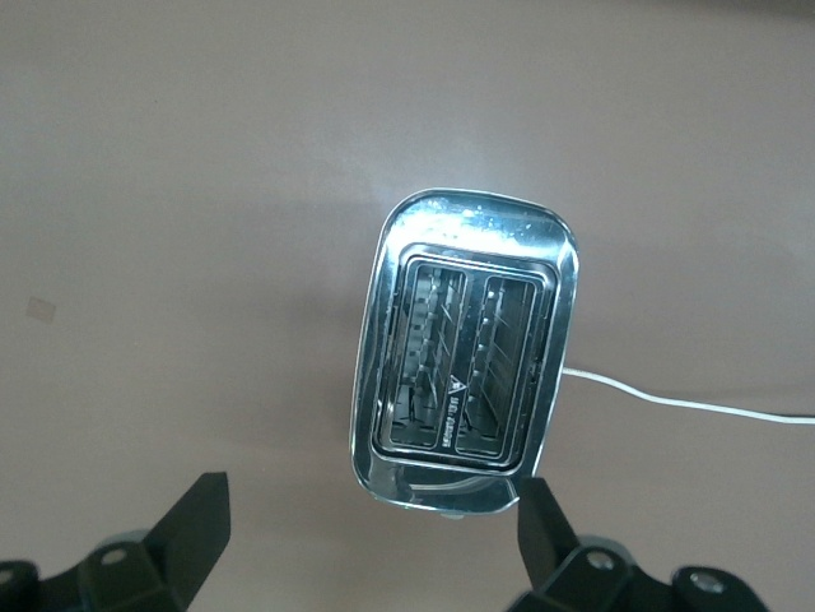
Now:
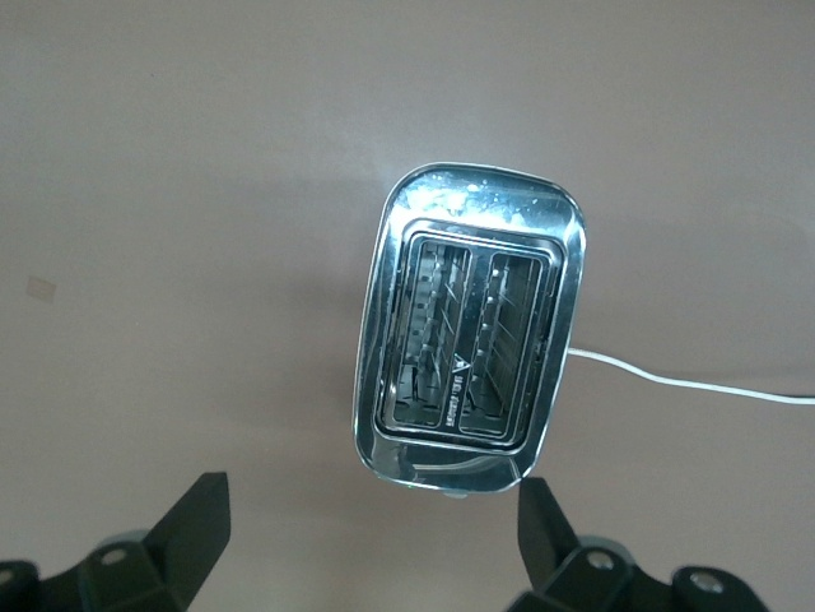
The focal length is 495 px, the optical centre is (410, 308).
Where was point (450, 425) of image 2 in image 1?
[446, 446]
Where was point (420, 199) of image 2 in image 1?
[417, 224]
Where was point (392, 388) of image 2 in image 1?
[389, 408]
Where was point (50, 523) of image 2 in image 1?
[43, 545]
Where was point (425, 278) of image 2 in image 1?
[422, 300]
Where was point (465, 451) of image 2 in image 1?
[461, 472]
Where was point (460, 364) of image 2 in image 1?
[456, 385]
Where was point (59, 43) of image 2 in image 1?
[65, 71]
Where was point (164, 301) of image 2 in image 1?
[164, 321]
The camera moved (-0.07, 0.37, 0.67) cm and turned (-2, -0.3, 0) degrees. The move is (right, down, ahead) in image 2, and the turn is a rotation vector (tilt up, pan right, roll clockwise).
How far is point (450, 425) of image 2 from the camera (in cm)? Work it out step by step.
Same point in image 1: (446, 446)
Lens distortion: small
With the camera's turn undone = (446, 446) rotated by (2, 0.3, 0) degrees = (448, 428)
Shift in y = 428 - 425 = 3 px, too small to triangulate
Estimated depth ≈ 38.0 cm
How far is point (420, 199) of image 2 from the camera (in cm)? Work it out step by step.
Same point in image 1: (417, 224)
Lens distortion: small
With the camera's turn undone = (417, 224) rotated by (2, 0.3, 0) degrees = (420, 206)
Shift in y = 206 - 199 = 7 px, too small to triangulate
Estimated depth ≈ 34.8 cm
